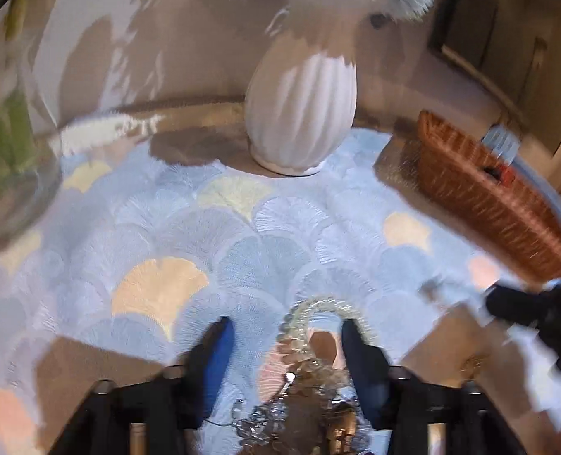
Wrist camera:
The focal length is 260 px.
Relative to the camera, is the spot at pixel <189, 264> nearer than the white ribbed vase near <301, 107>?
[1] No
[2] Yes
2
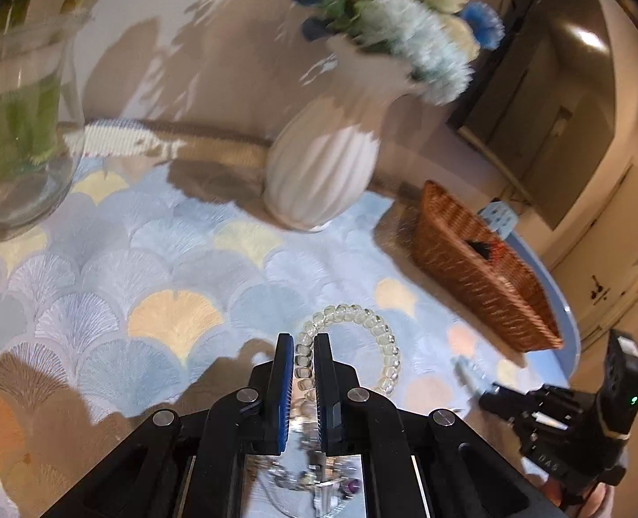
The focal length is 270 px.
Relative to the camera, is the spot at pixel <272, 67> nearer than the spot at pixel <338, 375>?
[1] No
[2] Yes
1
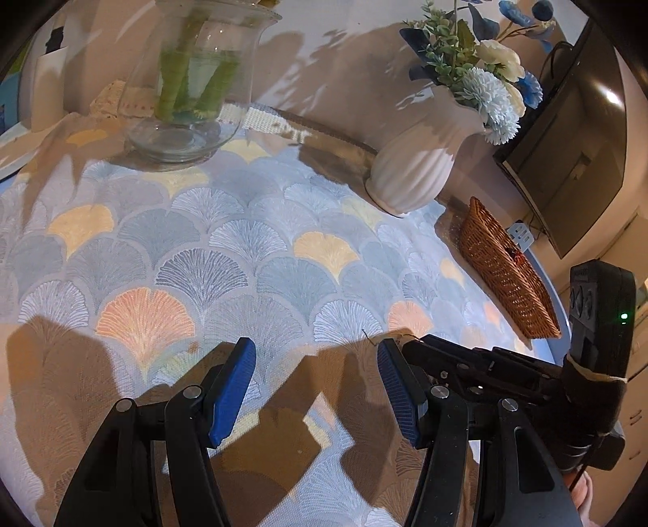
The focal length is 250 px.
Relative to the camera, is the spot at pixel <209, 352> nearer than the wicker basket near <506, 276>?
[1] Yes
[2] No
1
